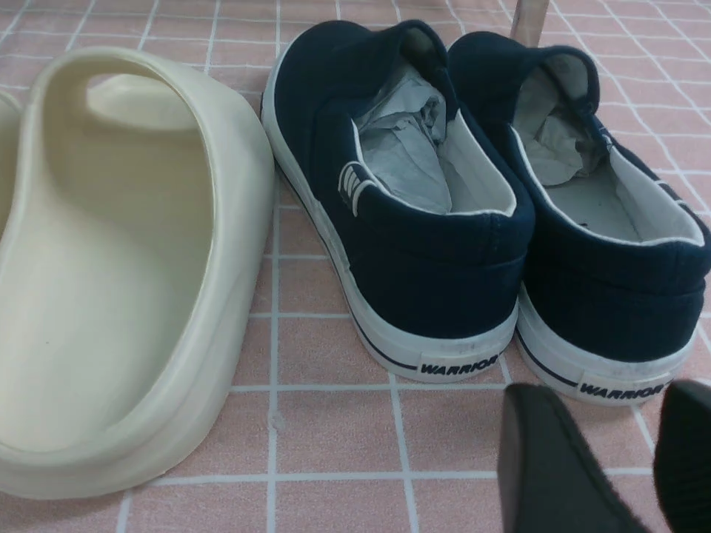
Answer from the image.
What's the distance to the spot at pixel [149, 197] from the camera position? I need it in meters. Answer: 0.327
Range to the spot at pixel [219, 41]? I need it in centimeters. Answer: 51.0
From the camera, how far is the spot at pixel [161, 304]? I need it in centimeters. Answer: 28.7
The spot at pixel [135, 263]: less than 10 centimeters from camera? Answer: No
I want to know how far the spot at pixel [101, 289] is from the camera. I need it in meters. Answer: 0.289
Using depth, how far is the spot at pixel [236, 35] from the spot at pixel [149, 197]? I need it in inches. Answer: 9.4
